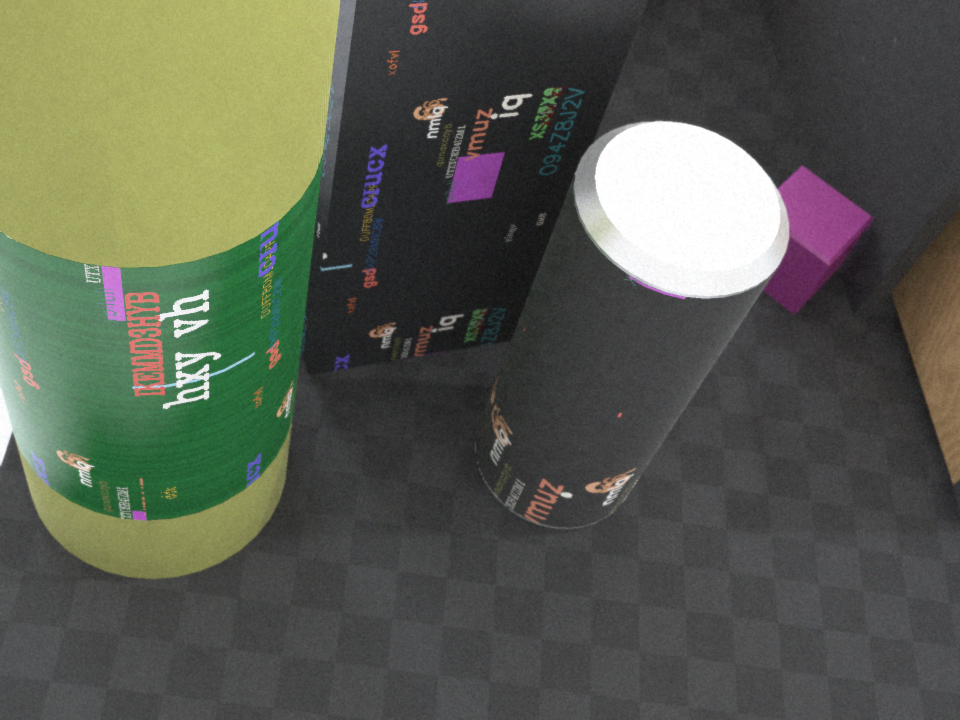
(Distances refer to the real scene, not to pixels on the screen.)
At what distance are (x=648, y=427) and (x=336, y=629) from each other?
10.8cm

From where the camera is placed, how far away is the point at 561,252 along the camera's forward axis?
288 millimetres

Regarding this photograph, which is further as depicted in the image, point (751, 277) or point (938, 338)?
point (938, 338)

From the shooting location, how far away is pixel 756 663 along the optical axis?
14.33 inches

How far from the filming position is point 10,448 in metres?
0.356

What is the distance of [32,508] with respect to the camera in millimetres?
347

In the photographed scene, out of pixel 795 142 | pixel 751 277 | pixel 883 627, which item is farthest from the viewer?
pixel 795 142

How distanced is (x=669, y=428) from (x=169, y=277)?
16.1 centimetres

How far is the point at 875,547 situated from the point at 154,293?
26.6cm

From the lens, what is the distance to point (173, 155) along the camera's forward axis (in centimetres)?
19.7

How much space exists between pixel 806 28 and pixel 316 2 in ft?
1.114

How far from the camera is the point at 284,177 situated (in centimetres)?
22.2

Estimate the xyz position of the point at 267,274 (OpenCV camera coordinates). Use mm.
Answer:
(-43, -17, 243)

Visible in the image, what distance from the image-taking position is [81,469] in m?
0.289

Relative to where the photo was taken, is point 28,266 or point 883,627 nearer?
point 28,266

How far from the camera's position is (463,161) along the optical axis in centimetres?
31.9

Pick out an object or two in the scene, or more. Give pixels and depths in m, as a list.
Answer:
- cube [813, 237]: 0.420 m

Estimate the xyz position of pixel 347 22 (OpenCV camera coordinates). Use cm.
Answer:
(-3.0, -7.6, 26.9)
